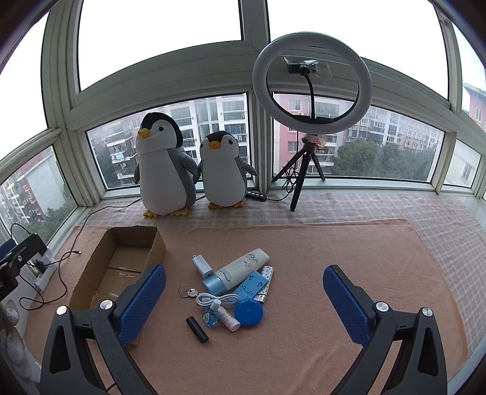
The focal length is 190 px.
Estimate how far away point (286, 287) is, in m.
0.335
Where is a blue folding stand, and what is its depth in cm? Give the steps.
Location: (251, 287)
Endpoints: (239, 298), (263, 275)
Apparent size = sqrt((263 - 239)^2 + (298 - 275)^2) = 33 px
True size: about 6.1 cm
Depth = focal length * true size / apparent size = 190 * 6.1 / 33 = 35.1 cm
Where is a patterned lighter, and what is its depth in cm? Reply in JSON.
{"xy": [267, 281], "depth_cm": 33.1}
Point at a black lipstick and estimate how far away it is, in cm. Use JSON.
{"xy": [197, 330], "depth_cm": 26.1}
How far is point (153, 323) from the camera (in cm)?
27.6
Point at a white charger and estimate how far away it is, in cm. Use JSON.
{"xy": [201, 266], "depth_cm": 34.8}
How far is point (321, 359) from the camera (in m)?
0.213
